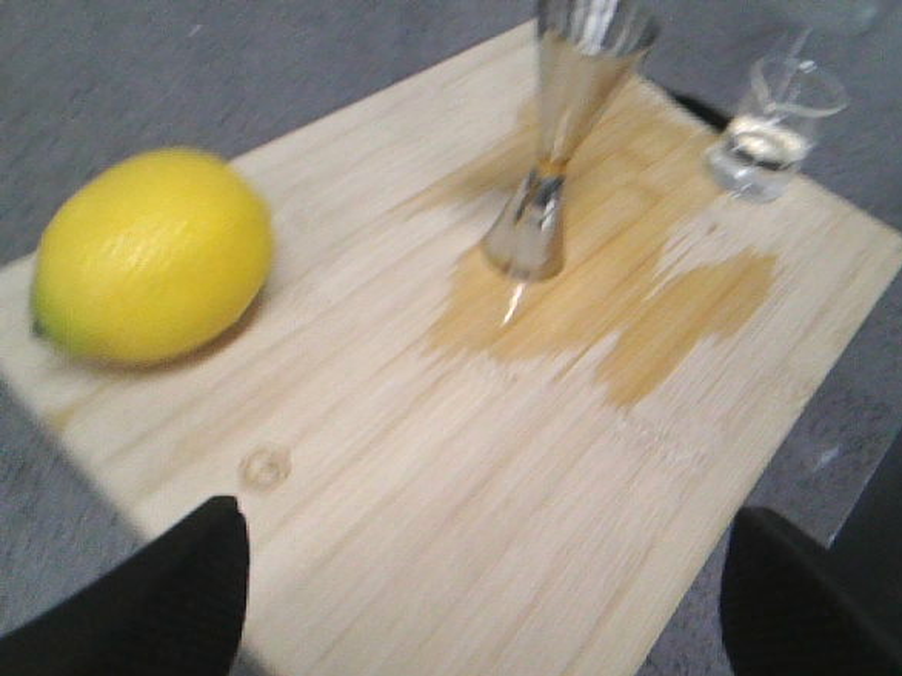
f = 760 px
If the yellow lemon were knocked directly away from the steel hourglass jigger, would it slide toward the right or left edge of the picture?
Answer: Left.
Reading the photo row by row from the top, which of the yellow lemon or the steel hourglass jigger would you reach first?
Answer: The steel hourglass jigger.
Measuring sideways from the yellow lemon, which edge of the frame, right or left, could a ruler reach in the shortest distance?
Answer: Left.
